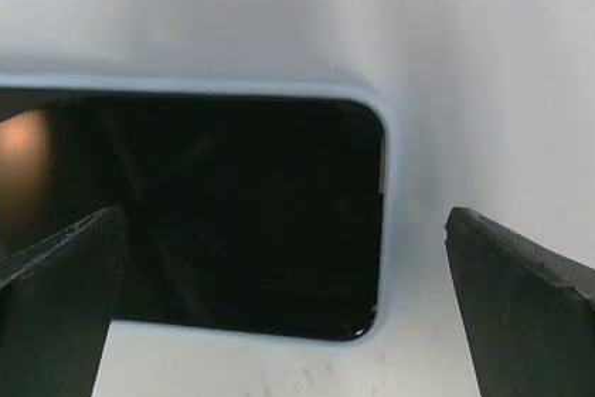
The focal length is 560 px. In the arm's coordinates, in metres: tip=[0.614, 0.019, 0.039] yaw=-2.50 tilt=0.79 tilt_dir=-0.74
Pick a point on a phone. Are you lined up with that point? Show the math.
Phone: at (150, 210)
Going straight down, the gripper lands at: (291, 213)
Error right in the image ≈ -0.043 m
Error up in the image ≈ 0.000 m
Image right, in the arm's axes = (cos(yaw), sin(yaw)) = (cos(-2.50), sin(-2.50)) = (-0.801, -0.598)
Image up, in the arm's axes = (-sin(yaw), cos(yaw)) = (0.598, -0.801)
Move = error right × image right + error up × image up = -0.043 × (-0.801, -0.598) + 0.000 × (0.598, -0.801) = (0.034, 0.026) m
Target = tip + move = (0.614, 0.019) + (0.034, 0.026) = (0.648, 0.045) m
Length of the move = √(0.034² + 0.026²) = 0.043 m
Lined up (within 0.02 m)? 0.043 ≥ 0.02, so no
